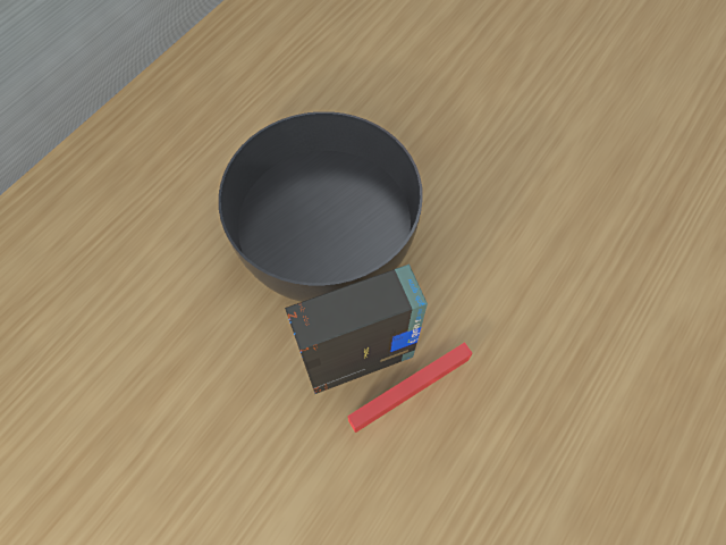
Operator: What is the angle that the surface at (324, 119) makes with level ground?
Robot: 88°
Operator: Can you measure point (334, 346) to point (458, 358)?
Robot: 11 centimetres
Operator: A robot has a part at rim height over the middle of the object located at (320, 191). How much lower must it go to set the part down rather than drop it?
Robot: 4 centimetres
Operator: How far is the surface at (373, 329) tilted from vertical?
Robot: 0°
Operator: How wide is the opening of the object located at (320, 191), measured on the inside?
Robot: 14 centimetres
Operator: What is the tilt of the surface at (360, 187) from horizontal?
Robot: 0°
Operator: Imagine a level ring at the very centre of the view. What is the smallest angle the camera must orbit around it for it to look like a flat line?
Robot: 65°
